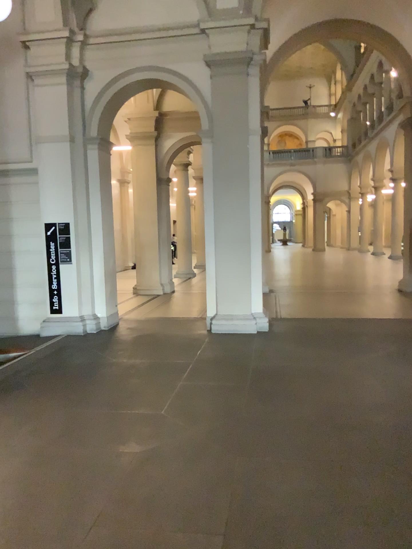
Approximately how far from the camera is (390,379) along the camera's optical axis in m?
4.61

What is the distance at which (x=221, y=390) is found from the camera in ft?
14.7

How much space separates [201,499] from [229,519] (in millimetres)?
235

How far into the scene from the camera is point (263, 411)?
154 inches

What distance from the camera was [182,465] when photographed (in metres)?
3.05

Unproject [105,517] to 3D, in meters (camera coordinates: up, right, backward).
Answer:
(-1.39, -0.56, -2.53)

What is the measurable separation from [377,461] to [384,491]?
350 millimetres

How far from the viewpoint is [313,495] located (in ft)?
8.81

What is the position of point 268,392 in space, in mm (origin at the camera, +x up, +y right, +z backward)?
(-1197, 609, -4379)

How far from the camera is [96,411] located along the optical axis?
4.02 meters

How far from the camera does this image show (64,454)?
324cm

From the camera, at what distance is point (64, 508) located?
261 centimetres

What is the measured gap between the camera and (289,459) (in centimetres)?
310

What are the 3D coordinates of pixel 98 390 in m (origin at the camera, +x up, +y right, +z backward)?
(-1.23, -1.07, -4.57)
